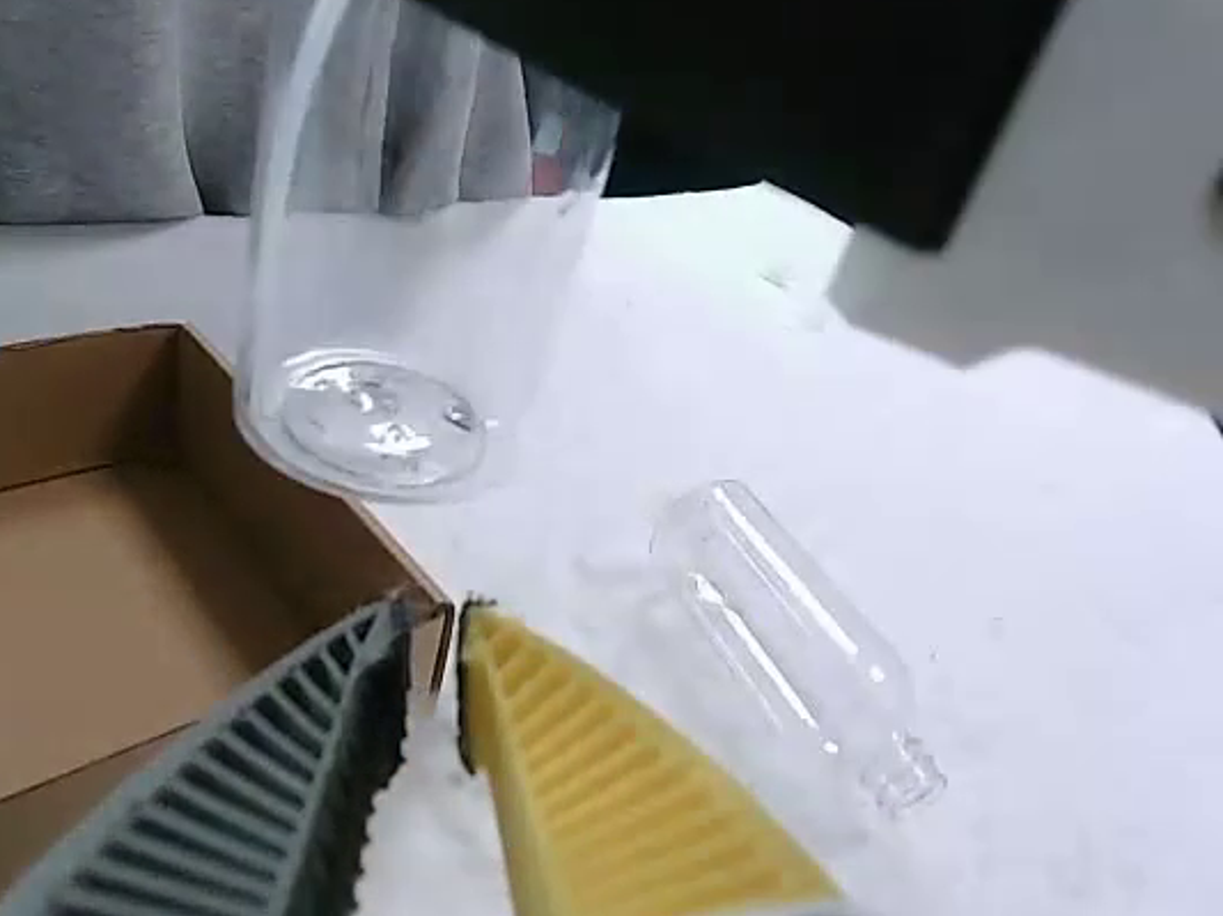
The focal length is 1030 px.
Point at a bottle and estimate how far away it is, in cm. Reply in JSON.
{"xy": [813, 669], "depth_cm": 33.3}
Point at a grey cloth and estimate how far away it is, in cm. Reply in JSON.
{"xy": [17, 37], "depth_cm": 42.5}
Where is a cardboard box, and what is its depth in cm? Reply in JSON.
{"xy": [134, 561], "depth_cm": 33.9}
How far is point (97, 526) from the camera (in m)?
0.349
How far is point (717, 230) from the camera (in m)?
0.646
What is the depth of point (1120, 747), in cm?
32.0
